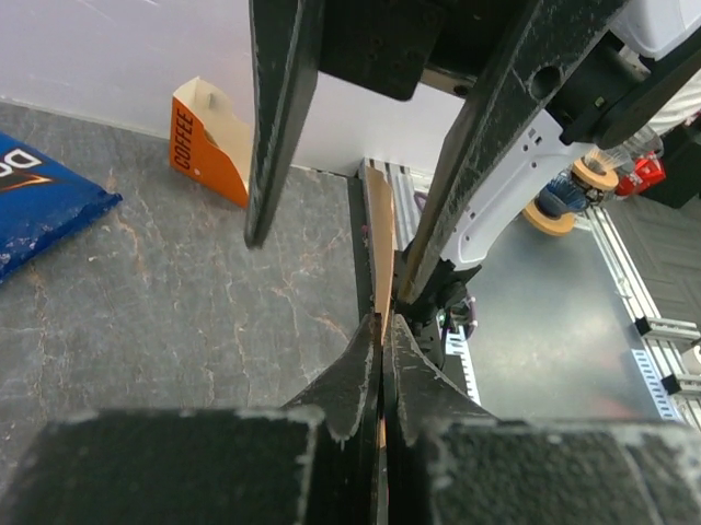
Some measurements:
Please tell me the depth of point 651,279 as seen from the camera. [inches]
94.1in.
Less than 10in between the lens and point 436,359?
Nope.
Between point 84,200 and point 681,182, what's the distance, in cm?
333.9cm.
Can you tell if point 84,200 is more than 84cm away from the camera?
Nope.
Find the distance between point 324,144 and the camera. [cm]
80.7cm.
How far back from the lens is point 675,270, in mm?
2520mm.
